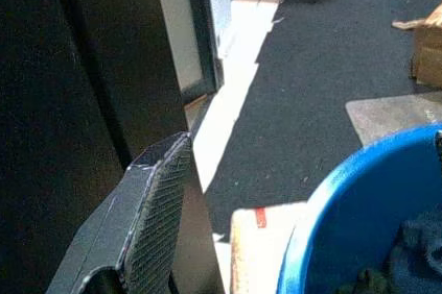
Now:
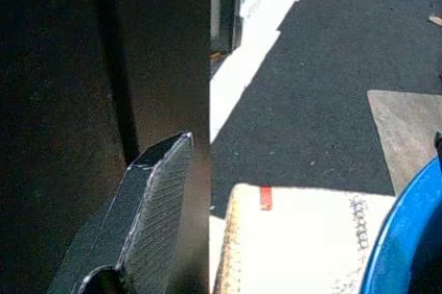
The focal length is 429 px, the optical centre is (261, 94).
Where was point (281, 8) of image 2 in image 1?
[256, 42]
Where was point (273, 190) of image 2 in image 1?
[266, 209]
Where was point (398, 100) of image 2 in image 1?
[374, 107]
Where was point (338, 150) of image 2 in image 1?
[326, 163]
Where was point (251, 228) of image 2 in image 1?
[252, 246]
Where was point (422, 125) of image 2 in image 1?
[399, 126]
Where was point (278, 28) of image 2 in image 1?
[256, 61]
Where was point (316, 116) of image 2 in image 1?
[302, 135]
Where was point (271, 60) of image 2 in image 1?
[254, 92]
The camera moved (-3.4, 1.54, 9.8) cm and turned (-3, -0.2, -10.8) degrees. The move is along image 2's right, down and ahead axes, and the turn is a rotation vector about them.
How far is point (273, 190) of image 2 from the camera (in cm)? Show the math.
In image 1: (266, 209)
Lens distortion: small
Corrected for the turn = (266, 209) rotated by (3, 0.2, 10.8) degrees = (248, 184)
Parallax in x = 248 − 273 = -25 px
Pixels from centre = 248 − 261 = -13 px
Depth = (focal length × move right − pixels from centre × move ahead) / parallax = (429 × (-3.4) − (-13) × 9.8) / (-25) = (-1458.6 − (-127.4)) / (-25) = -1331.2 / (-25) = 53.2 cm
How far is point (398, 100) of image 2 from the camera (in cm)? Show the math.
In image 1: (374, 107)
Lens distortion: small
Corrected for the turn = (374, 107) rotated by (3, 0.2, 10.8) degrees = (373, 106)
Parallax in x = 373 − 398 = -25 px
Pixels from centre = 373 − 261 = 112 px
Depth = (focal length × move right − pixels from centre × move ahead) / parallax = (429 × (-3.4) − 112 × 9.8) / (-25) = (-1458.6 − 1097.6) / (-25) = -2556.2 / (-25) = 102.2 cm
